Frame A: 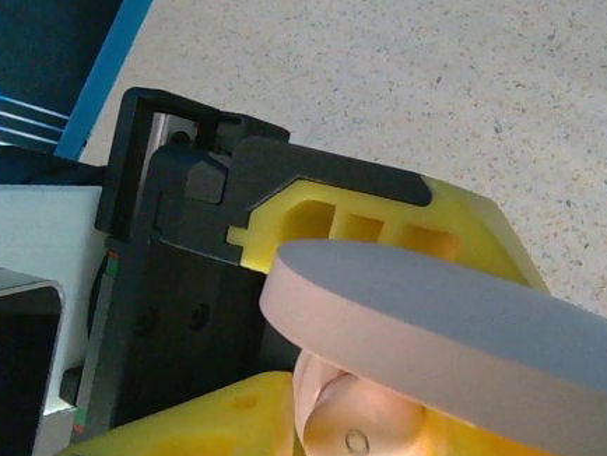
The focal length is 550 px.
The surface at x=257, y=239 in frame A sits 10.0 centimetres from the camera.
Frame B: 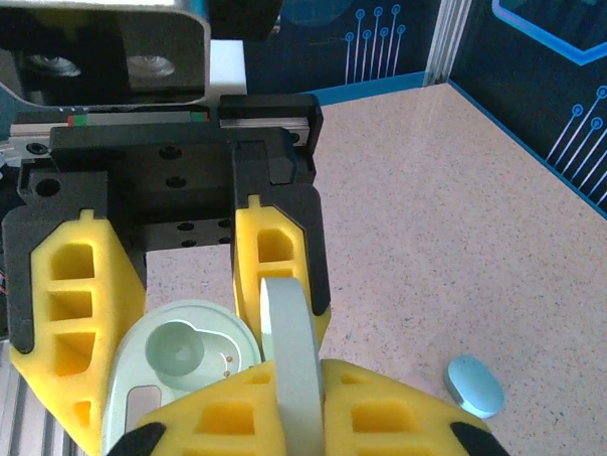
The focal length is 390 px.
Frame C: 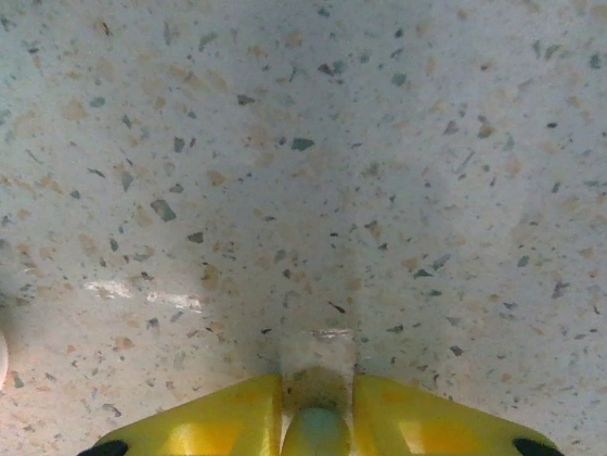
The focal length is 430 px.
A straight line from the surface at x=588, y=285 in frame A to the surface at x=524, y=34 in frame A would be 18.0 centimetres long.
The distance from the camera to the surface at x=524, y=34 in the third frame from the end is 37.1 centimetres.
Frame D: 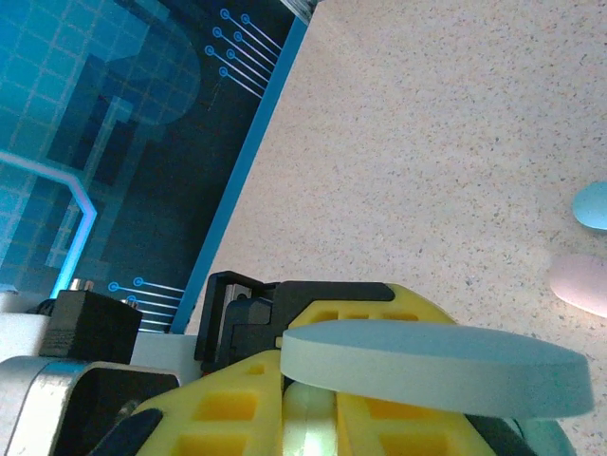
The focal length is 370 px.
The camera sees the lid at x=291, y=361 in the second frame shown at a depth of 7.3 centimetres.
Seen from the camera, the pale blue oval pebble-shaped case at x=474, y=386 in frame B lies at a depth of 37.8 centimetres.
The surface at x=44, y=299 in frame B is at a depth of 9.9 centimetres.
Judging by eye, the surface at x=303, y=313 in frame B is 8.0 centimetres from the camera.
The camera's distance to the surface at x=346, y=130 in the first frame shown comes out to 45.3 centimetres.
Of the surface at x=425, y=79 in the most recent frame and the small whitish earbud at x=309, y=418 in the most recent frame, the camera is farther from the surface at x=425, y=79 in the most recent frame.
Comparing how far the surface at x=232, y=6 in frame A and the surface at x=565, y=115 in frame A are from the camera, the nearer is the surface at x=565, y=115 in frame A.
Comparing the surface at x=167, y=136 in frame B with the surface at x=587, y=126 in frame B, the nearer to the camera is the surface at x=167, y=136 in frame B.
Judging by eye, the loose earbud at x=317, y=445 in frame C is 8.5 centimetres from the camera.
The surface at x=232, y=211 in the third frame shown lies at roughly 7.8 centimetres from the camera.
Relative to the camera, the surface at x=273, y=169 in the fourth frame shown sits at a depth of 65.3 centimetres.
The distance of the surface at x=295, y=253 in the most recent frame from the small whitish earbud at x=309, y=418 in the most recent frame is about 46.3 centimetres.
